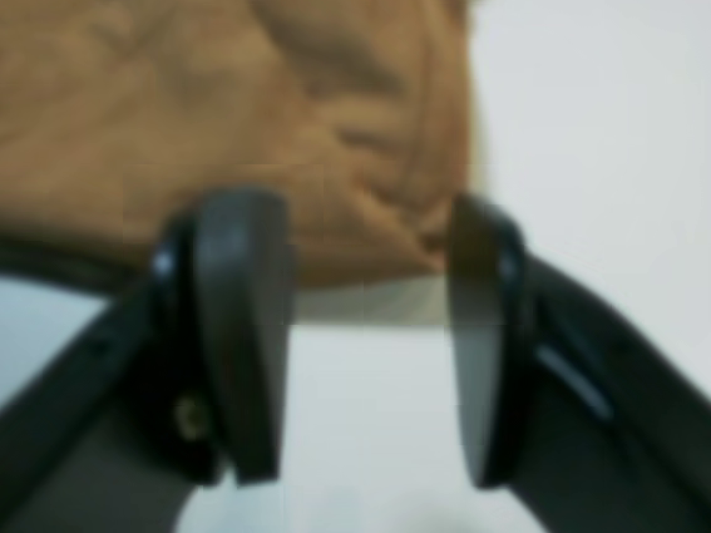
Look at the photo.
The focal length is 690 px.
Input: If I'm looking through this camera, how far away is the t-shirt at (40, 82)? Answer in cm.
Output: 17.5
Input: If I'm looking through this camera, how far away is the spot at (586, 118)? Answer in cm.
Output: 18.9
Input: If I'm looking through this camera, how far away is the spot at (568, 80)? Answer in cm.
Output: 19.1
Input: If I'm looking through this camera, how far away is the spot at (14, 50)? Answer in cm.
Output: 17.7
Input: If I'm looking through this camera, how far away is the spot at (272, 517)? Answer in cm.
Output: 16.0
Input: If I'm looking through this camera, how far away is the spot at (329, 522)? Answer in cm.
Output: 16.0
